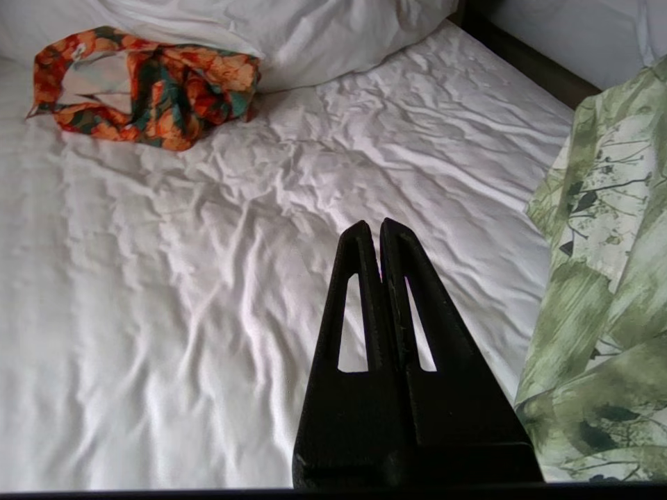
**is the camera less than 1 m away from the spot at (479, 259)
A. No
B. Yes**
B

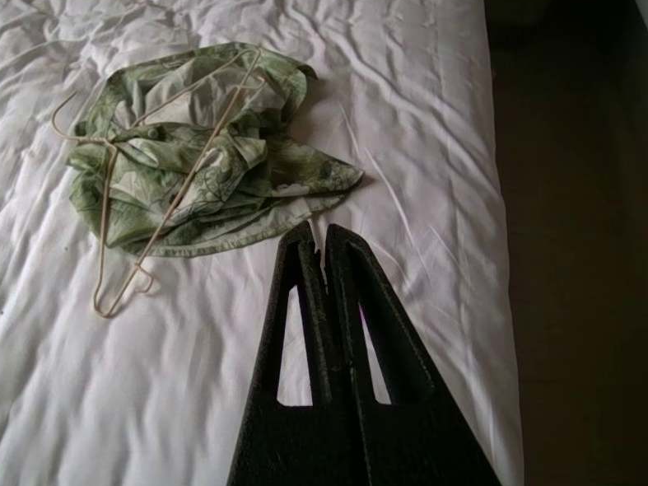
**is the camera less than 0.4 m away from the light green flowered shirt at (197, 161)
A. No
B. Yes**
A

